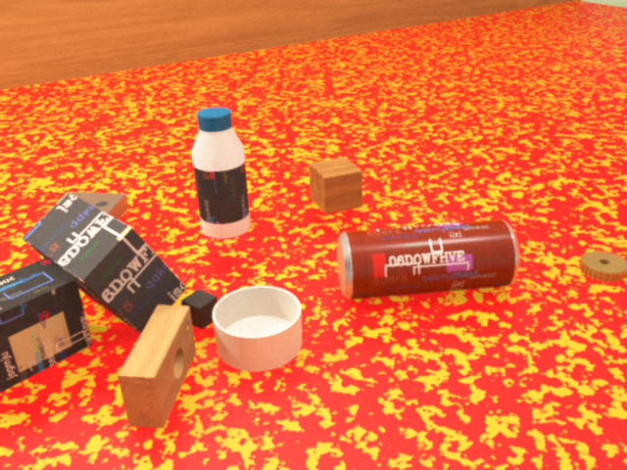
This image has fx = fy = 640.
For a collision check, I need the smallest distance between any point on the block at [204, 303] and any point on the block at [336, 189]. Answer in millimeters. 184 mm
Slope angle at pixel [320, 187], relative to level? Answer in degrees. 90 deg
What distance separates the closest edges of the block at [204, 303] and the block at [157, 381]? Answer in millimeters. 27 mm
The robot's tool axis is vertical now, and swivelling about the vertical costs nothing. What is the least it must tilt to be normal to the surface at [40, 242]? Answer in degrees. 29 deg
